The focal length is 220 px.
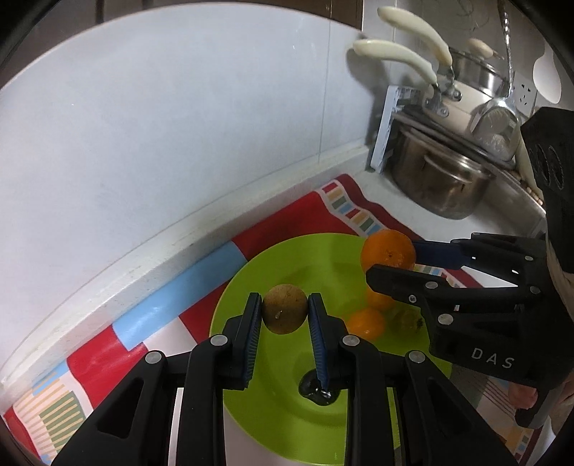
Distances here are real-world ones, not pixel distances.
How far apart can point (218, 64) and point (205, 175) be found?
3.92 inches

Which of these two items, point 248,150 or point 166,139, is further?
point 248,150

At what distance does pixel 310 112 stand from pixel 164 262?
0.22 metres

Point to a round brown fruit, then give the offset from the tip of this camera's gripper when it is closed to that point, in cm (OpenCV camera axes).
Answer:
(285, 312), offset (0.0, 0.1, -2.2)

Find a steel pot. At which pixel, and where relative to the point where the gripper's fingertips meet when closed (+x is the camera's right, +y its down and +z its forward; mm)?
(441, 182), offset (235, -125, 129)

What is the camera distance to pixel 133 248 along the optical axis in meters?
0.17

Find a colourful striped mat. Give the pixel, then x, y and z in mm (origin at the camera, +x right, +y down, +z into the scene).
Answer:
[118,354], at (-160, 108, 147)

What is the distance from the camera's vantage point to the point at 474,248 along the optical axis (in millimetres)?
108

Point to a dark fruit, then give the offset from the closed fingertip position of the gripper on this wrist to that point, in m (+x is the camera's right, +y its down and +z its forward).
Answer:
[315, 390], offset (0.022, 0.068, -0.003)

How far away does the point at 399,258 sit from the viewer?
0.13 metres

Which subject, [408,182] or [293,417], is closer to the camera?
[293,417]

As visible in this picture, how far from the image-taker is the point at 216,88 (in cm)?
13.6

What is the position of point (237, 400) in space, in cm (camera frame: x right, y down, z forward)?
(-3.5, 11.6, 13.0)

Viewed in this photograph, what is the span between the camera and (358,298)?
0.20 m

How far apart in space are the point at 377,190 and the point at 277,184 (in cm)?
18.4

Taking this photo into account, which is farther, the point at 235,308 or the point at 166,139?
the point at 235,308

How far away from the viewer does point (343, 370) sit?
2.69 inches

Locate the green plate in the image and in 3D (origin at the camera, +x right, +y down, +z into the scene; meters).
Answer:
(287, 419), at (0.002, 0.131, 0.125)

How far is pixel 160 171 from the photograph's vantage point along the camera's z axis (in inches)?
5.85

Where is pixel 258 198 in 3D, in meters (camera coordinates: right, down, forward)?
(-0.029, -0.049, 0.236)

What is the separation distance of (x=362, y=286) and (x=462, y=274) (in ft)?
0.54

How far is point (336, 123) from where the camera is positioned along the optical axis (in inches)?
10.46
